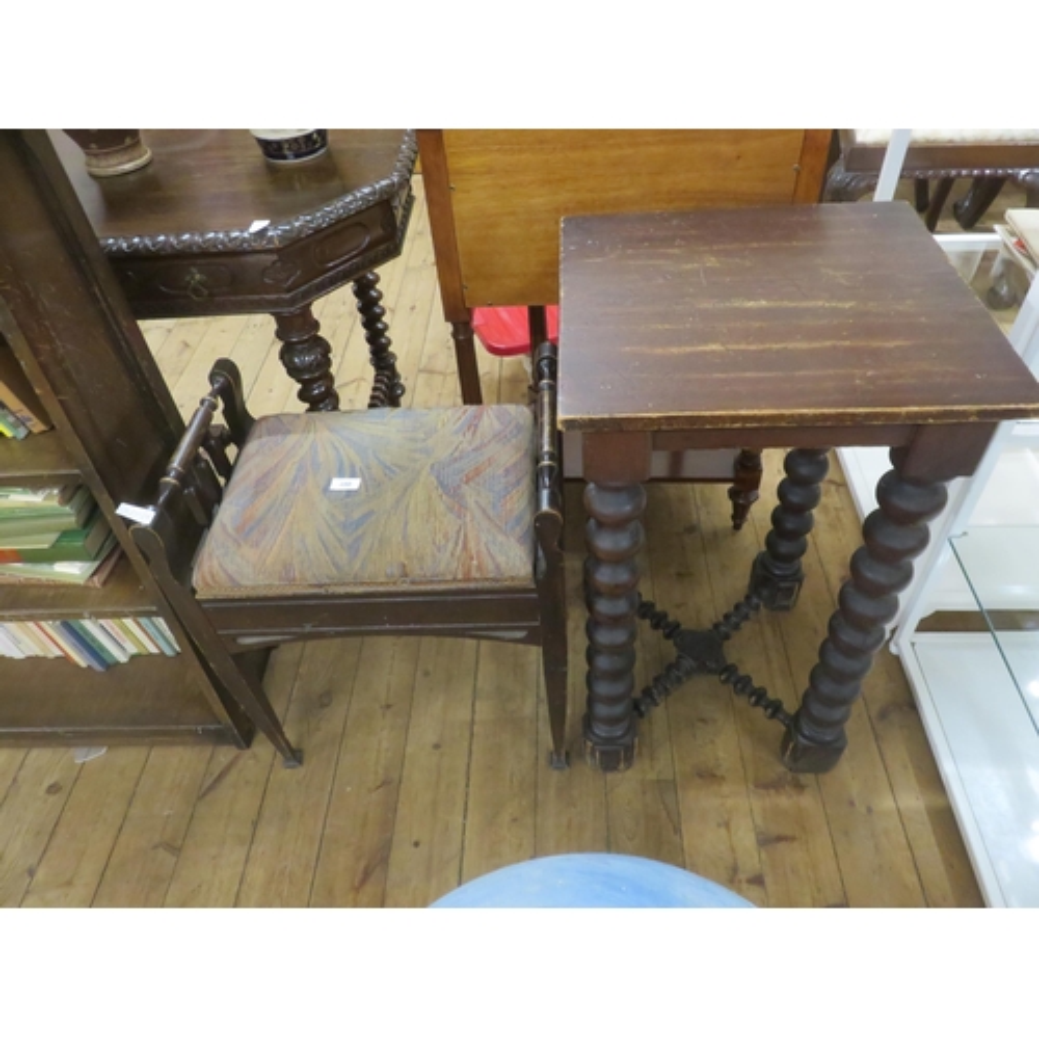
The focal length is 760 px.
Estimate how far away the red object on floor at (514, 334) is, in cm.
193.5
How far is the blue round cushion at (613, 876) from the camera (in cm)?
81.2
